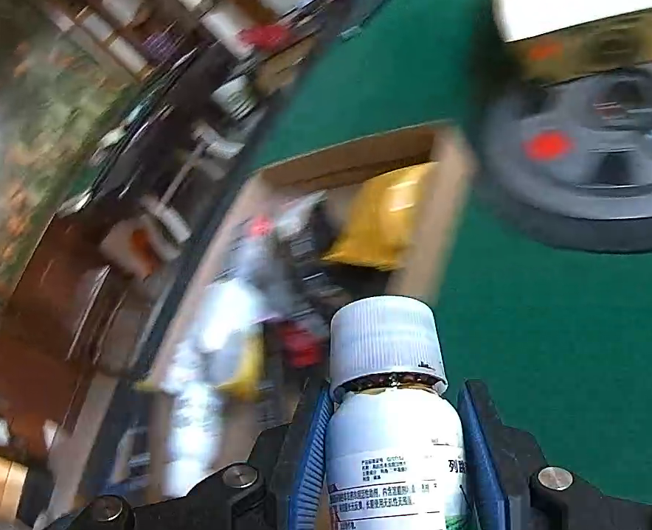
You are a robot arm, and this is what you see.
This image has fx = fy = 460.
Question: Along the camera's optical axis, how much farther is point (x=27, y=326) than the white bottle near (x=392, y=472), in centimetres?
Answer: 227.3 centimeters.

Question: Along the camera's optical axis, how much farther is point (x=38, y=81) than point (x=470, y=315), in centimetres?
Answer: 230.0 centimeters.

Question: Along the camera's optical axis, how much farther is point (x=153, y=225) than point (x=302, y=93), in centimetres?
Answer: 181.2 centimeters.

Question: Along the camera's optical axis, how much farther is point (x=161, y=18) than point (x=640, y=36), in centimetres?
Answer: 277.1 centimeters.

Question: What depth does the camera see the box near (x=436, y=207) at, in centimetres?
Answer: 24.1 centimeters.

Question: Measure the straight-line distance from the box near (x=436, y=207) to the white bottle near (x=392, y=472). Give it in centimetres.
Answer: 17.8 centimeters.

